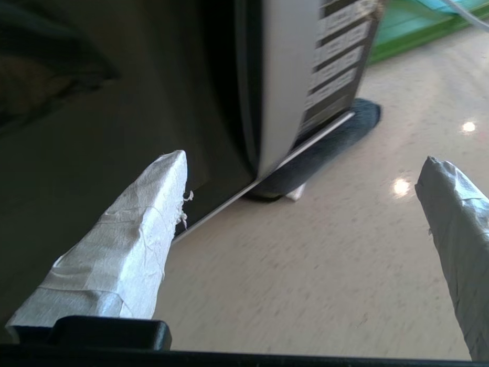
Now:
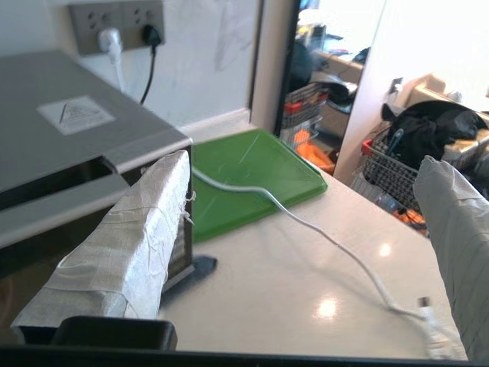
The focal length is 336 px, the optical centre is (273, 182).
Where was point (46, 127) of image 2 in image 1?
out of view
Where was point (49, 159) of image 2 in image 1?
out of view
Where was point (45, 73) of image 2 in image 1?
out of view
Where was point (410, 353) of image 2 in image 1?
out of view
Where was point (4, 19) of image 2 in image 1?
out of view
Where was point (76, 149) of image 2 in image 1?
out of view
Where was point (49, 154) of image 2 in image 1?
out of view
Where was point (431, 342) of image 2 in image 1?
out of view
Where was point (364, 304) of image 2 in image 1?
out of view
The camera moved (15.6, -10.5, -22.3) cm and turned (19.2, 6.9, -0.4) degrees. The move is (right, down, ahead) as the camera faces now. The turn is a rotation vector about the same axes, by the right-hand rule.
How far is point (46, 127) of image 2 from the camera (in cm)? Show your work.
Match in image 1: out of view, so can't triangulate
Estimated depth ≈ 37.5 cm
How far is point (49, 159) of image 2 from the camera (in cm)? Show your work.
Match in image 1: out of view, so can't triangulate
Estimated depth ≈ 33.1 cm
